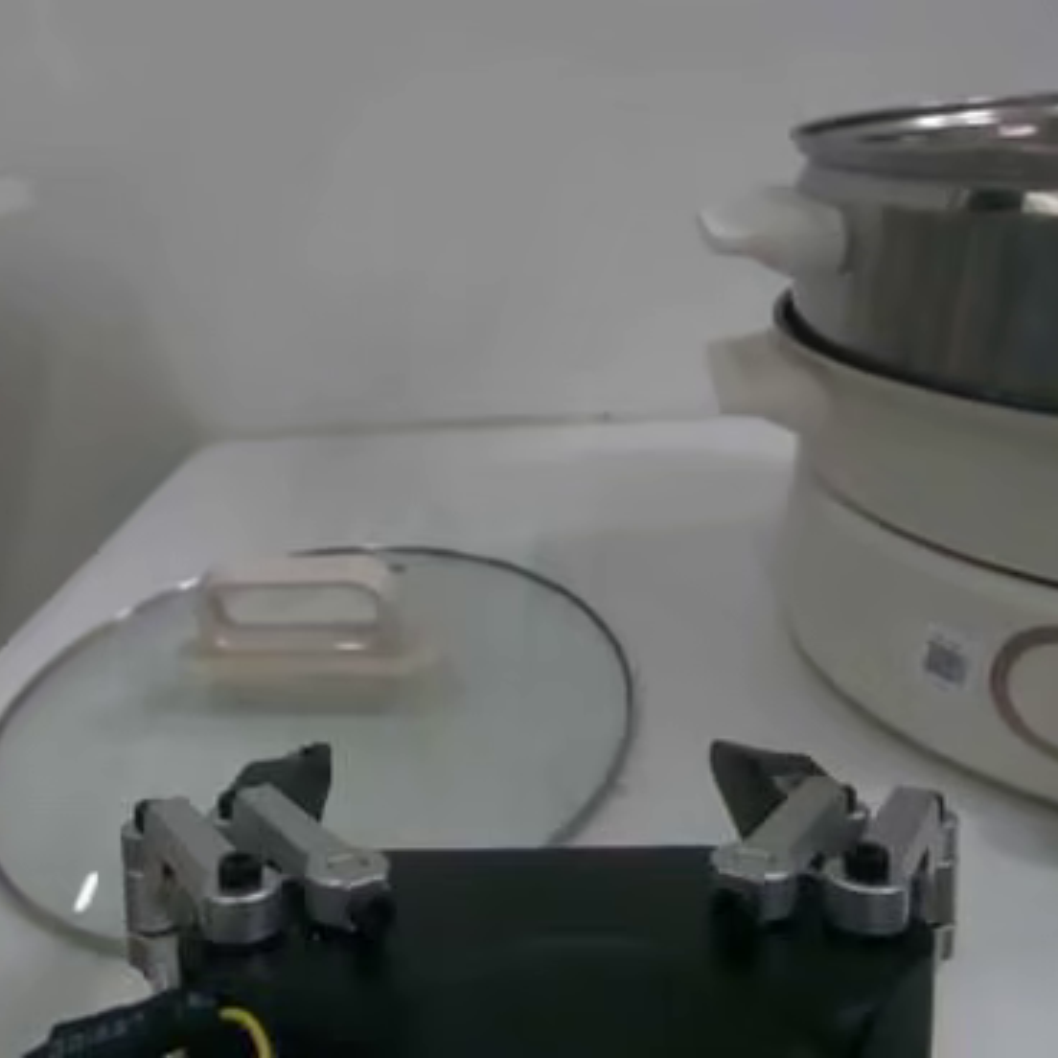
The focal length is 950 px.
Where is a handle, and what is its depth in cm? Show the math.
Location: (774, 225)
Endpoints: (702, 232), (846, 232)
Size in pixels = 846 - 702 = 144 px
Physical size ≈ 5.0 cm
Distance = focal length * physical size / size in pixels = 950 * 5.0 / 144 = 33.0 cm
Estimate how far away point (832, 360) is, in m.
0.338
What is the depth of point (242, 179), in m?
0.681
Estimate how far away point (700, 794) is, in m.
0.360
